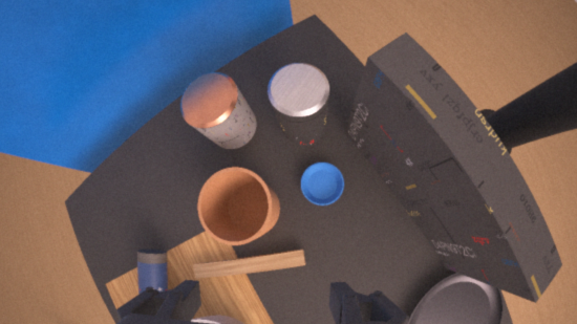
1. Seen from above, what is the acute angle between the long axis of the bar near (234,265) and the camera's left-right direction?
~10°
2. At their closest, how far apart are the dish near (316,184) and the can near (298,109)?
~1.2 inches
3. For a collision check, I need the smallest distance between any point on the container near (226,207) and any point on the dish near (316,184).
~1.4 inches
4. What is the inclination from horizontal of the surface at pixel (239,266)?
~0°
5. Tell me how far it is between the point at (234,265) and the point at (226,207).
~3.4 inches
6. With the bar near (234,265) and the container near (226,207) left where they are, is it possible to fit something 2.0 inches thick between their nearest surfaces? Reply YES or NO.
NO
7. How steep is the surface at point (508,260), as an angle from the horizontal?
~90°
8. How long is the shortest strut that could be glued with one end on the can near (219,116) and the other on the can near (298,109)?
~1.5 inches
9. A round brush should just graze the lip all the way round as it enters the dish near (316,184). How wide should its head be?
~2.2 inches
